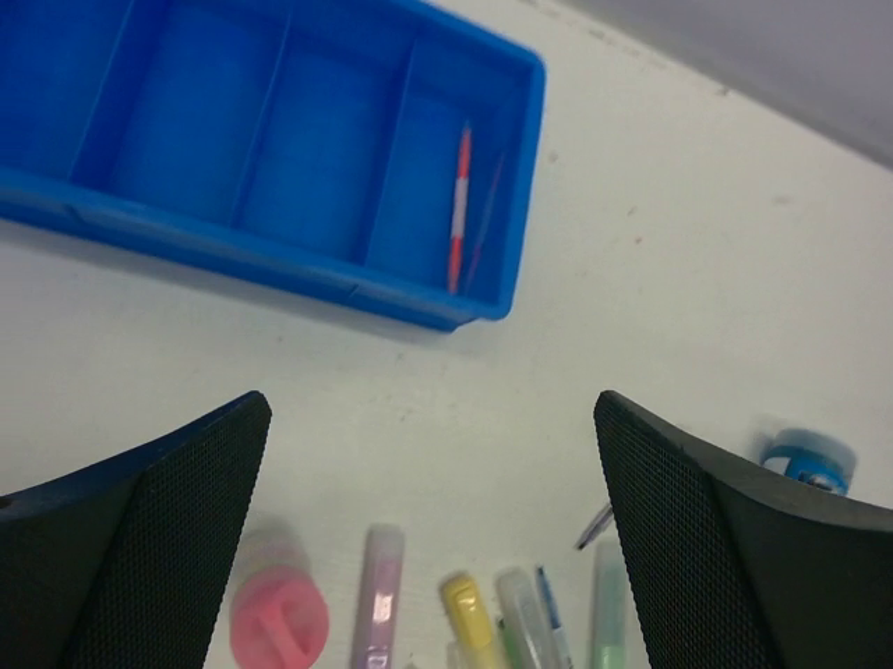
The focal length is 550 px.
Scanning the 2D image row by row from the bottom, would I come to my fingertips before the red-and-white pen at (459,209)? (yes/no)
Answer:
Yes.
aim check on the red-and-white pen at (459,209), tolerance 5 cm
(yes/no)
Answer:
No.
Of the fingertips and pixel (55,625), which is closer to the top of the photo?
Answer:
The fingertips.
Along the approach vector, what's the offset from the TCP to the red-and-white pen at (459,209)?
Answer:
0.274 m.
